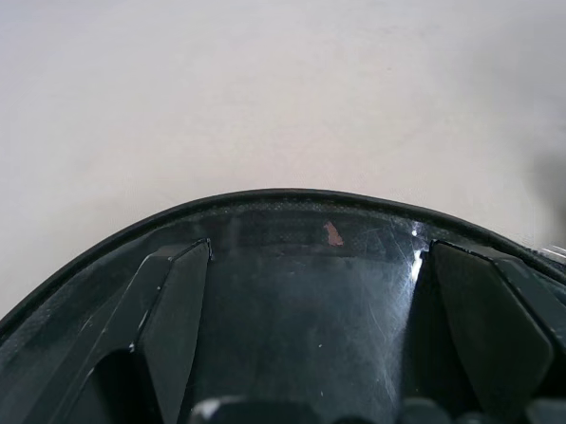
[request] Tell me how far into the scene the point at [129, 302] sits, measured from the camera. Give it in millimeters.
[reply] Maybe 66 millimeters.
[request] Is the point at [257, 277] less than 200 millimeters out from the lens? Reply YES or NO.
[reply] YES
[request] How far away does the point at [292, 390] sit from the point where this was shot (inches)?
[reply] Maybe 3.5 inches.
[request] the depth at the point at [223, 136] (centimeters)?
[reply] I'd say 16.7 centimeters.
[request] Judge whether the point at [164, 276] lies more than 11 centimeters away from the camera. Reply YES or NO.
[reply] NO
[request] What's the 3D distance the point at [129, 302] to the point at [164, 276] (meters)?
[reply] Around 0.008 meters, point to point.
